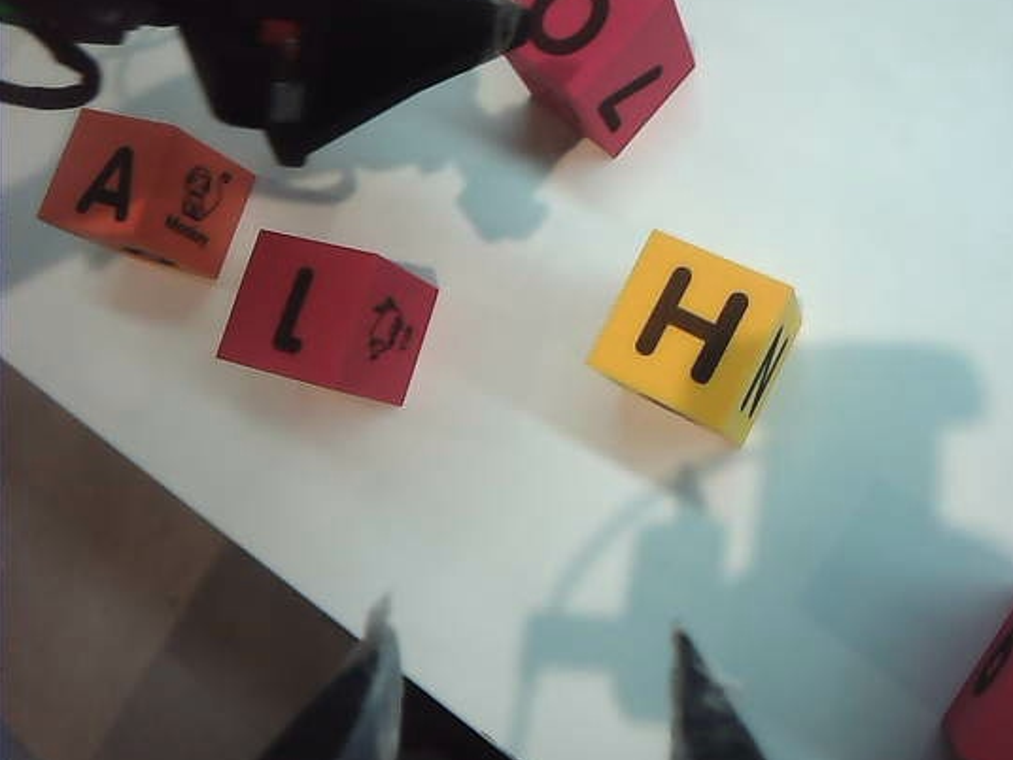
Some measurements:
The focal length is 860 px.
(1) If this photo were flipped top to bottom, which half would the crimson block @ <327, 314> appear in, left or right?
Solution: Left.
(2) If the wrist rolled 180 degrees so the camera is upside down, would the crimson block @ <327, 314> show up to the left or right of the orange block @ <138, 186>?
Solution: Left.
